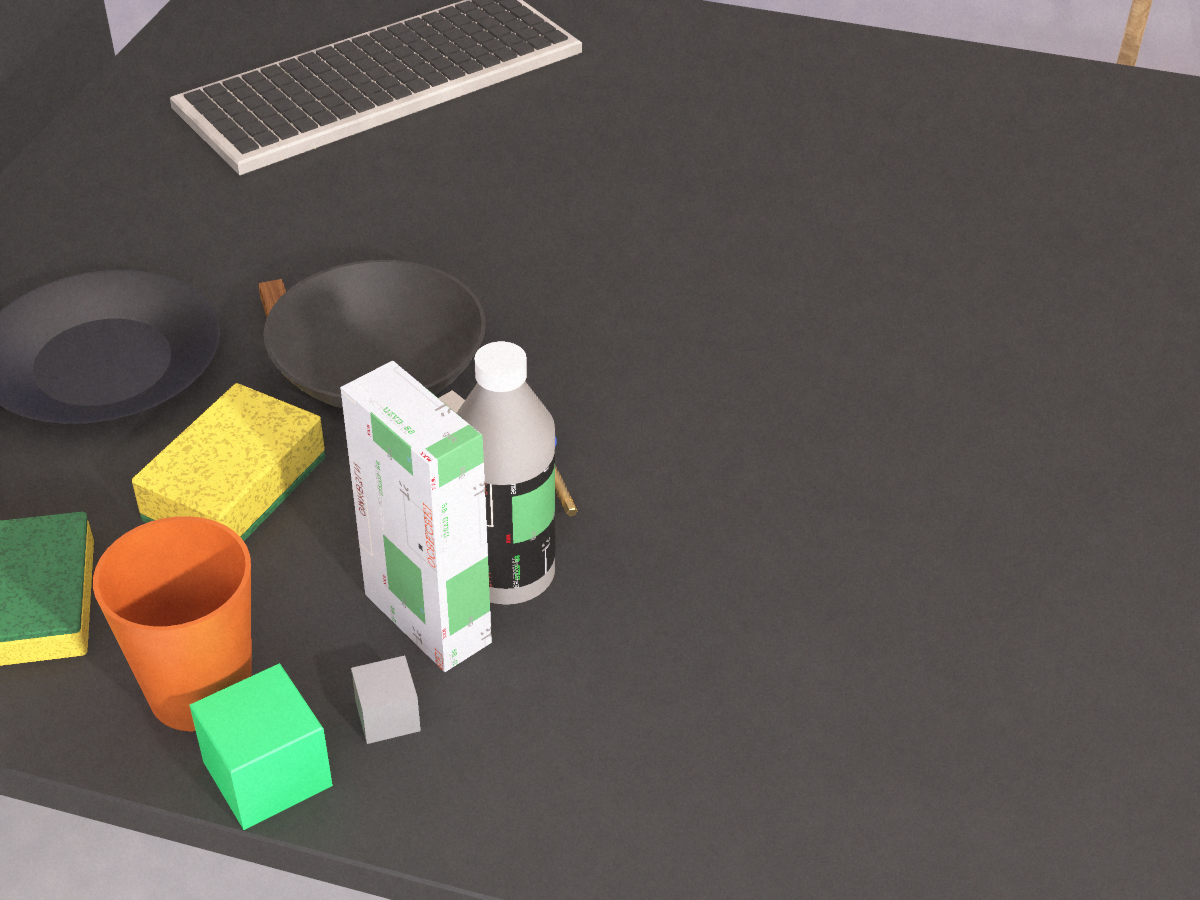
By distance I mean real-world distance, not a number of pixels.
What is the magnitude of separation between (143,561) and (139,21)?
7.450 ft

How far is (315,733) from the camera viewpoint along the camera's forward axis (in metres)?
0.92

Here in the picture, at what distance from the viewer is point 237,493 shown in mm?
1081

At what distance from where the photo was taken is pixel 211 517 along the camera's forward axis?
1068mm

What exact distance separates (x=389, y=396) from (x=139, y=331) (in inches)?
15.38

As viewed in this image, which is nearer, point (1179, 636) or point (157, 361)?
point (1179, 636)

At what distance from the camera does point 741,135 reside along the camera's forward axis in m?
1.47

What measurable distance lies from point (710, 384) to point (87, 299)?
478mm

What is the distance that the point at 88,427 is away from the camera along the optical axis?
1182 millimetres

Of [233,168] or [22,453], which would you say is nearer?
[22,453]

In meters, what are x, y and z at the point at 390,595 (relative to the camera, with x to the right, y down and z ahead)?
(-0.130, 0.091, 1.036)

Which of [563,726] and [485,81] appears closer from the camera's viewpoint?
[563,726]

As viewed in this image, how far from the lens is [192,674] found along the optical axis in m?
0.94

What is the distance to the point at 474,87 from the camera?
1.51 metres

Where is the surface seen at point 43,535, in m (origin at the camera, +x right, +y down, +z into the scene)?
(-0.356, 0.055, 1.066)

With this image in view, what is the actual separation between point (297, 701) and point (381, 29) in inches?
32.48

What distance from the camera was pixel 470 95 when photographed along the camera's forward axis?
59.57 inches
